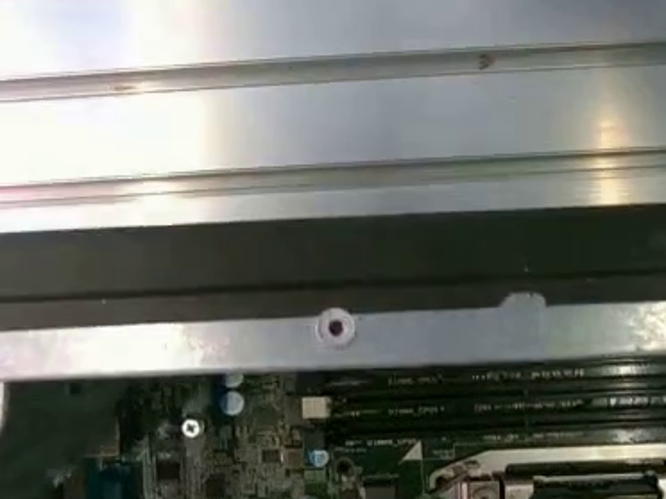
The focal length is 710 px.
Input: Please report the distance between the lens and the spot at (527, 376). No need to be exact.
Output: It's 23 centimeters away.
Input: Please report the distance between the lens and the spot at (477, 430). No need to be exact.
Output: It's 23 centimeters away.
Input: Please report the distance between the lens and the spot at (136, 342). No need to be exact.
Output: It's 9 centimeters away.
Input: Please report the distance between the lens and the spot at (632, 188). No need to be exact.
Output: It's 27 centimeters away.
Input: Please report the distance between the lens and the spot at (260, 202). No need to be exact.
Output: It's 27 centimeters away.
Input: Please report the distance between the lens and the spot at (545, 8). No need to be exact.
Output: It's 27 centimeters away.
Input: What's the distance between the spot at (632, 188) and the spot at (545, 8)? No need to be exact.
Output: Approximately 7 centimeters.
